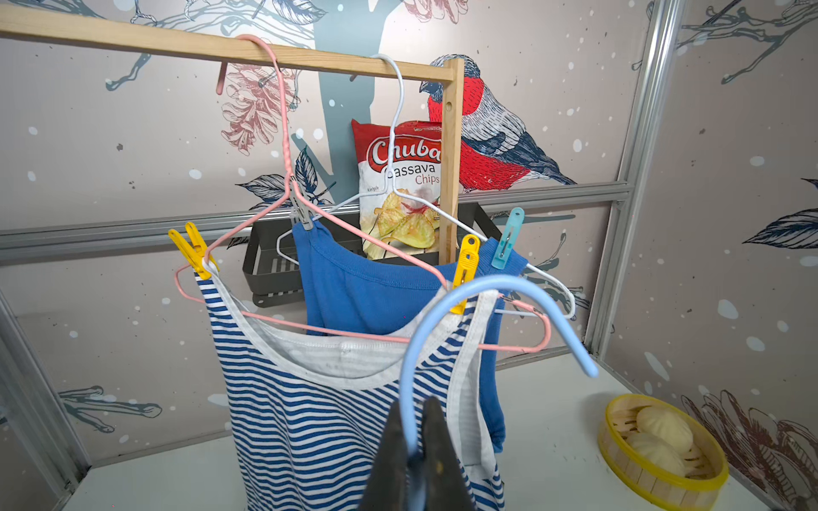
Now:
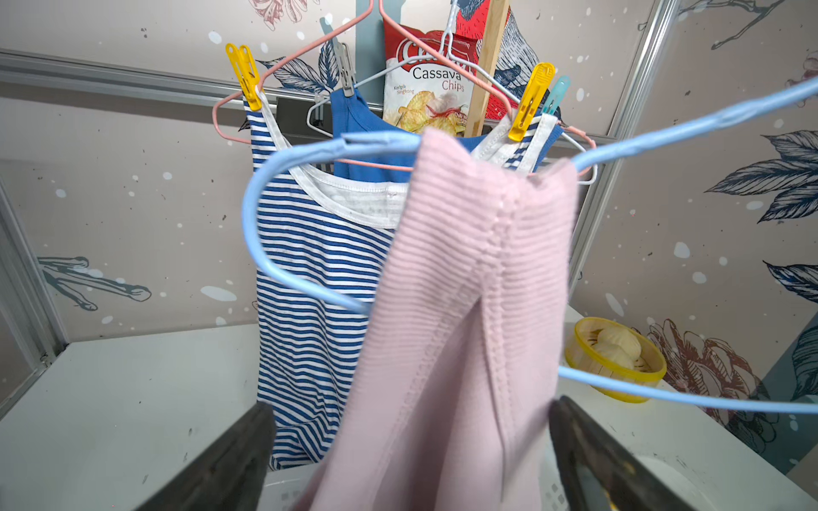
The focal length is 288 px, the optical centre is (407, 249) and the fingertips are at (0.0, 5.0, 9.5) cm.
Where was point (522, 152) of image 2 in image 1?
[465, 326]
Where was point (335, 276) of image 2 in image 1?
[299, 436]
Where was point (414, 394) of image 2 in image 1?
out of view
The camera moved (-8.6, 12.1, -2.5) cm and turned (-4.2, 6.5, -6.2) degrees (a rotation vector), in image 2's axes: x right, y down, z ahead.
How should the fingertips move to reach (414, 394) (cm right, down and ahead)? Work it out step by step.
In image 1: out of view, so can't triangulate
Depth ≈ 8.6 cm
Right of the camera ≈ 0.2 cm
Down from the camera ≈ 4.0 cm
Offset = (right, down, depth) - fingertips = (0.2, 4.0, 8.6) - (0.0, 5.0, 9.5) = (0.2, -1.0, -0.9) cm
Would the fingertips close on that exact spot? maybe
